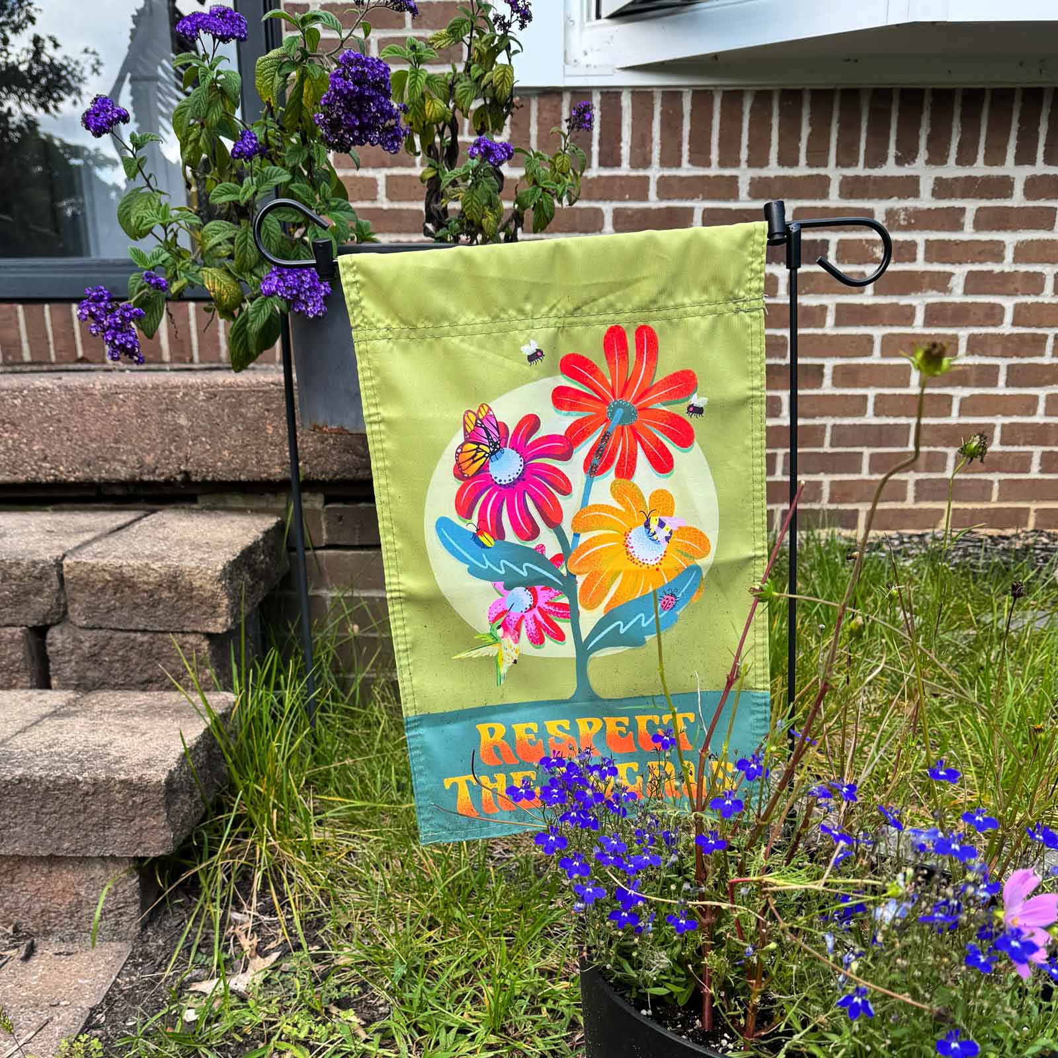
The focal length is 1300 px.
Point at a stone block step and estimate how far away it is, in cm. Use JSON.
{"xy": [177, 571], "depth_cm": 122.0}
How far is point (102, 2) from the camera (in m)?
1.694
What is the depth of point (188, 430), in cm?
137.7
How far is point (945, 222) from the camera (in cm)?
152.3
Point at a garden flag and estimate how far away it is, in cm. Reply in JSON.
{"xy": [564, 502], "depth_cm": 102.1}
